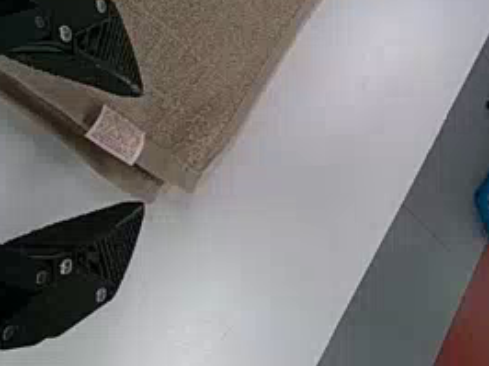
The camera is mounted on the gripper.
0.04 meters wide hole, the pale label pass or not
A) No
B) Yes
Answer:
B
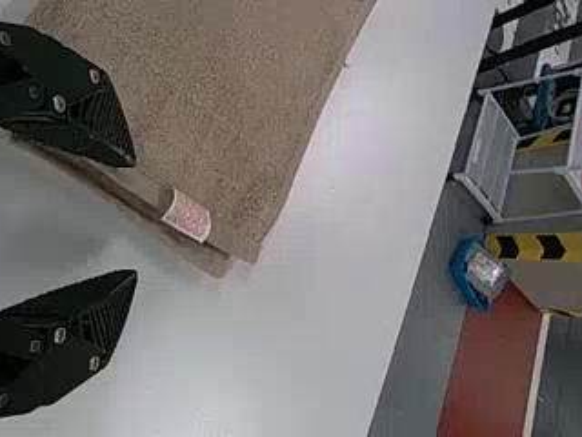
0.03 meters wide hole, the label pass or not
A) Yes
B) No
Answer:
A
